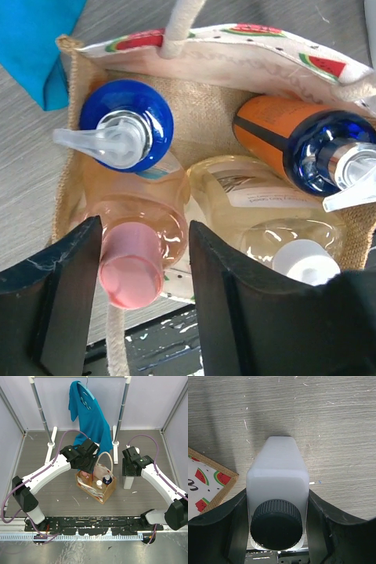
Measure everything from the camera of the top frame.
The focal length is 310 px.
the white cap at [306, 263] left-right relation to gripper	right
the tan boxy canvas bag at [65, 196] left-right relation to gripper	left
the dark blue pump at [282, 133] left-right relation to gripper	right
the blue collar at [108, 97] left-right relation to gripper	left
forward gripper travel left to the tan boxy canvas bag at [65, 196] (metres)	0.030
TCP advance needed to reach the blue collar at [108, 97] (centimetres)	6.6
